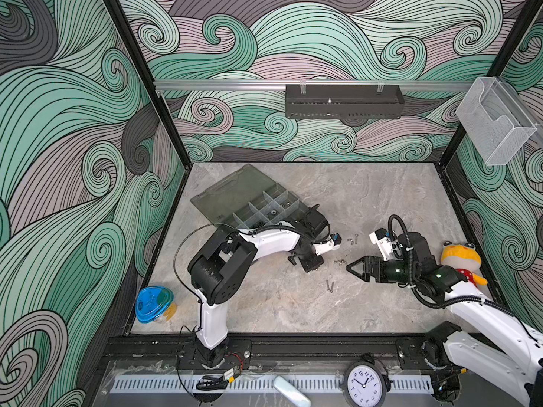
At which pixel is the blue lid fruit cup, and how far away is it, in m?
(154, 304), 0.742 m
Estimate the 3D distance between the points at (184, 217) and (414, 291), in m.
0.849
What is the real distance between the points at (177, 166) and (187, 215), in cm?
26.9
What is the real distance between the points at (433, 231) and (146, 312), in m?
0.973
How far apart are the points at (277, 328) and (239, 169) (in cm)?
67.7
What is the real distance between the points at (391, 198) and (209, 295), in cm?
82.5
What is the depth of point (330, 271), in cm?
91.0
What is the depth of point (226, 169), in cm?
122.3
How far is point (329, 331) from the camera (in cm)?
79.5
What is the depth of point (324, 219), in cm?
78.9
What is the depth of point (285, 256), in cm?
94.8
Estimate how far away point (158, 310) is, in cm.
73.0
